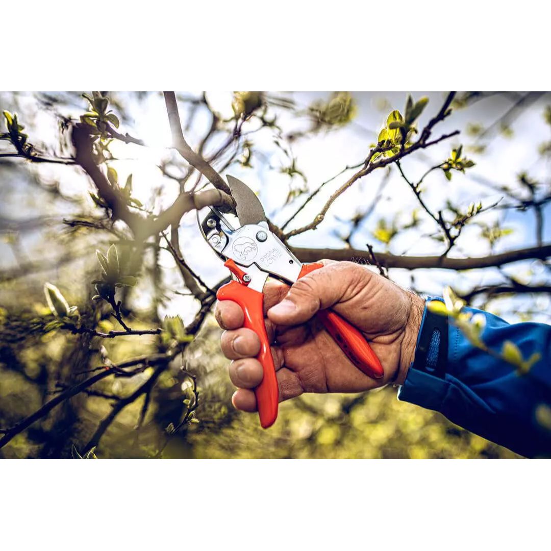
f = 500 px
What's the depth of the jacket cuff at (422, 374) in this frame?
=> About 43.2 centimeters from the camera.
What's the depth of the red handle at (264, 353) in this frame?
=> About 40.2 centimeters from the camera.
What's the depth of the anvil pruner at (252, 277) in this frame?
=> About 41.5 centimeters from the camera.
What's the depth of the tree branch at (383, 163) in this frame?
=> About 43.8 centimeters from the camera.
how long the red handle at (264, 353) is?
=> I'd put the red handle at (264, 353) at 11.8 centimeters.
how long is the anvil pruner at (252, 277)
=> Estimated 20.3 centimeters.
